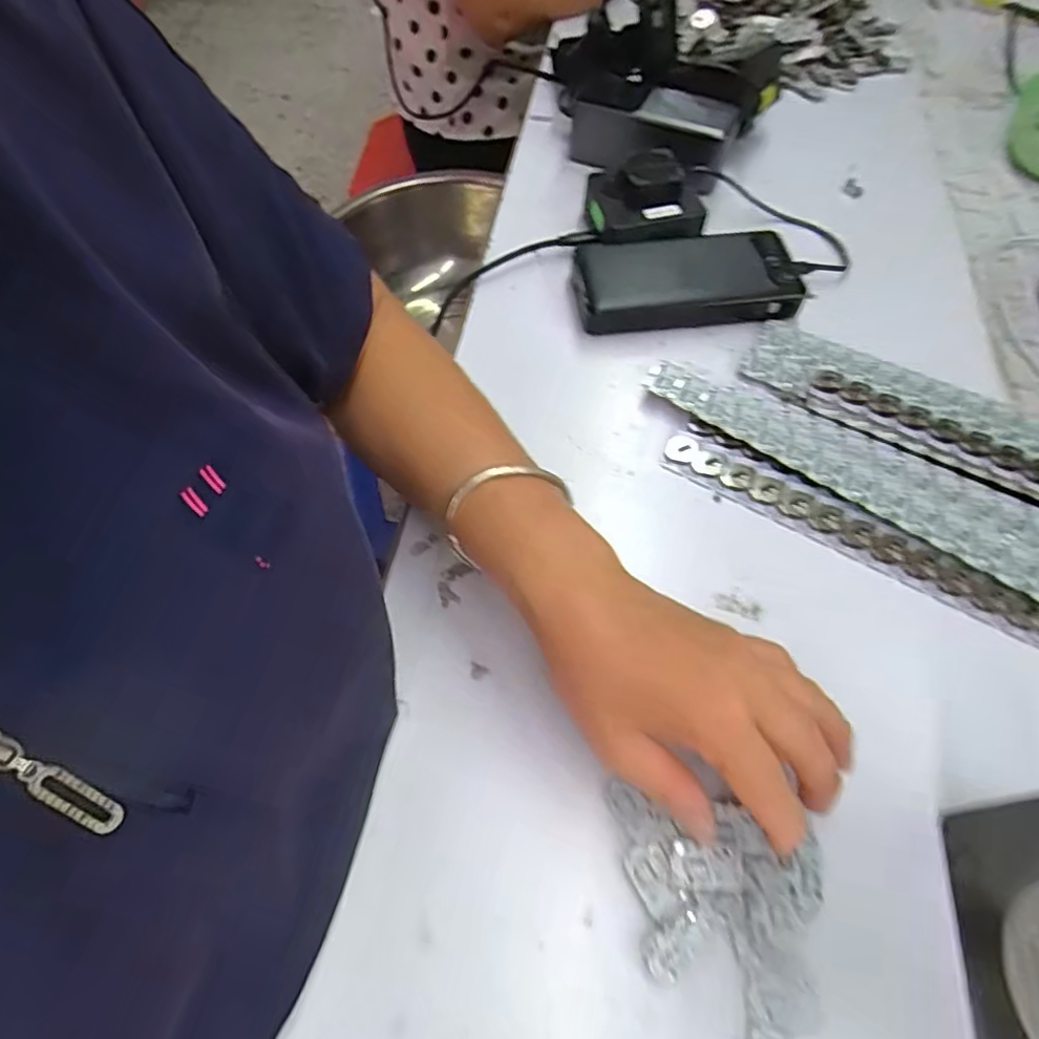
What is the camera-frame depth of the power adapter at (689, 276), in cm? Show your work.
Opposite edges: (572, 290), (800, 275)
Actual size across the view ≈ 16.6 cm
Size in the image = √((800 − 572)² + (290 − 275)²) = 228 px
Focal length ≈ 630 px
Depth = focal length × actual size ÷ size in the image = 630 × 16.6 ÷ 228 = 45.9 cm
